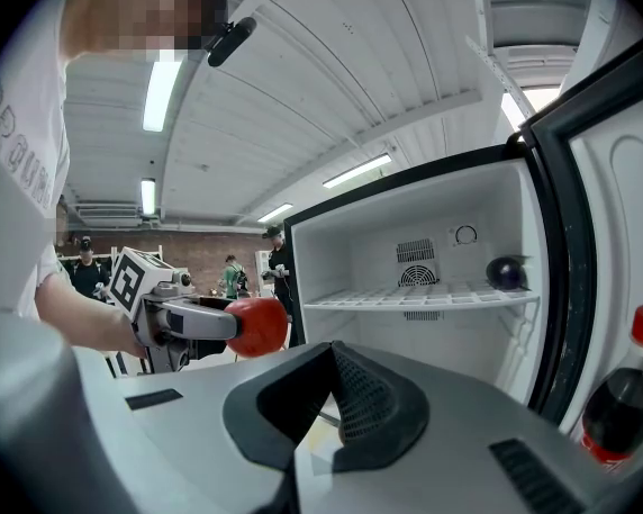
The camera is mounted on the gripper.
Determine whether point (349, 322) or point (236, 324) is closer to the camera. Point (236, 324) is closest.
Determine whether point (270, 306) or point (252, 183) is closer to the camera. Point (270, 306) is closest.
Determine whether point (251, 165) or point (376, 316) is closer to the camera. Point (376, 316) is closest.
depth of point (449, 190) Its depth is about 0.190 meters.
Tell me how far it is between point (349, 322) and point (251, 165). It comes to 2.885 meters.
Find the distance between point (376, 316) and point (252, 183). About 3.347 meters.
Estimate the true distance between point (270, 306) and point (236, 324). 0.042 meters
